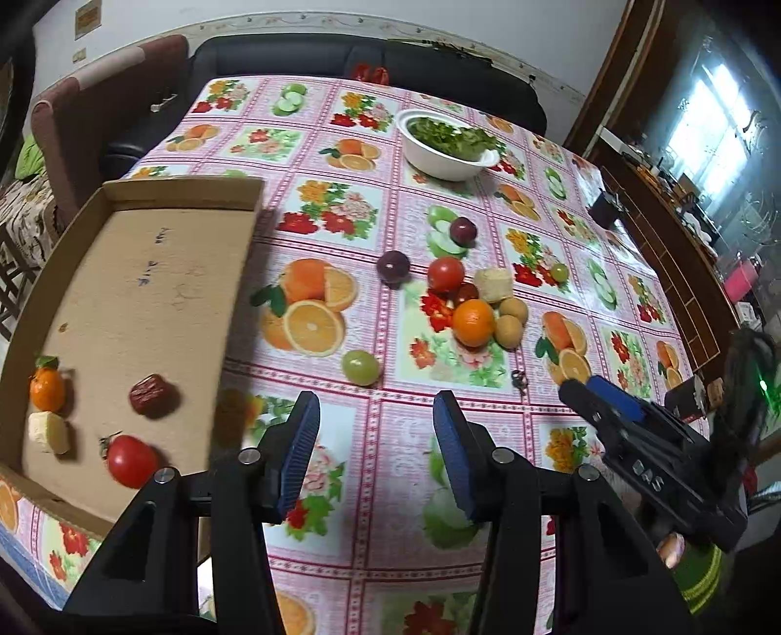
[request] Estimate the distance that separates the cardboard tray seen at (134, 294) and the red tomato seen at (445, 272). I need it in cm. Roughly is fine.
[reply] Roughly 26 centimetres in a straight line.
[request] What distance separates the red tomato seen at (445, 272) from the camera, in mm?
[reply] The depth is 238 millimetres.
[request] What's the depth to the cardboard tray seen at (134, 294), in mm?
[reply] Its depth is about 187 millimetres.
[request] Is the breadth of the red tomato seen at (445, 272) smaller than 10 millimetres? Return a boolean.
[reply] false
